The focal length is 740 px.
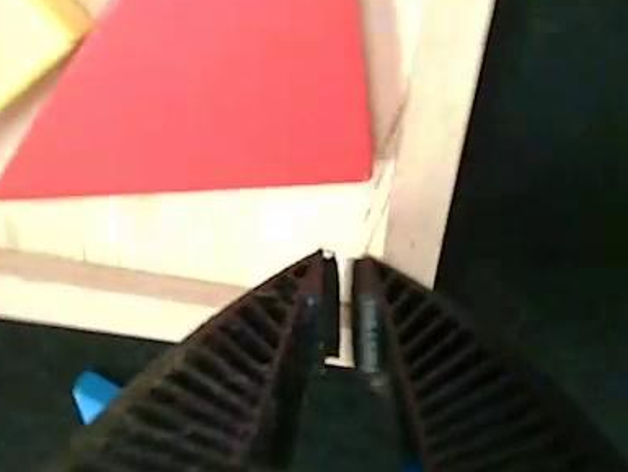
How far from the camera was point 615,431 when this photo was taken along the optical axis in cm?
16.8

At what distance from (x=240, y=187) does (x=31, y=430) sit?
92mm

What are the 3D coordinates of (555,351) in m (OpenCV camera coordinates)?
(0.052, 0.025, 0.157)

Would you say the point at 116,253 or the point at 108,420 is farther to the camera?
the point at 116,253

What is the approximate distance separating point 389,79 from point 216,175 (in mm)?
37

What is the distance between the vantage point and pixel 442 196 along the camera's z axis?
13.2 centimetres

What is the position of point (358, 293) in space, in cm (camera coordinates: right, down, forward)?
(0.7, 0.9, 12.3)

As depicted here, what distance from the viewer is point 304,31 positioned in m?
0.121

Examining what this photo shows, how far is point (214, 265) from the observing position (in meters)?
0.154

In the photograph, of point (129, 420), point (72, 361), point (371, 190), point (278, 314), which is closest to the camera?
point (129, 420)

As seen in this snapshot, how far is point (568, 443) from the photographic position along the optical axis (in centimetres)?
8.7

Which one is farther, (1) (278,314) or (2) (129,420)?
(1) (278,314)

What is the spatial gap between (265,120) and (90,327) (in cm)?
6.0

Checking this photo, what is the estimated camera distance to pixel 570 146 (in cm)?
13.0

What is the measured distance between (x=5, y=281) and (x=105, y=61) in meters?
0.053

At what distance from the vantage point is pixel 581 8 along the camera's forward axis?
11.6 cm

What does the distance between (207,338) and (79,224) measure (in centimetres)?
5.7

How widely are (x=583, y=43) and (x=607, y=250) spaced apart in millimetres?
43

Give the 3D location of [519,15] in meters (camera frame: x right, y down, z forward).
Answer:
(0.034, -0.037, 0.118)

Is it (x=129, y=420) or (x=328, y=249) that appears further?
(x=328, y=249)

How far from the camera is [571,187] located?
0.134m

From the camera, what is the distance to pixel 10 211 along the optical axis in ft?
0.503

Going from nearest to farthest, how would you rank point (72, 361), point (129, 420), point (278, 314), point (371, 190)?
point (129, 420), point (278, 314), point (371, 190), point (72, 361)
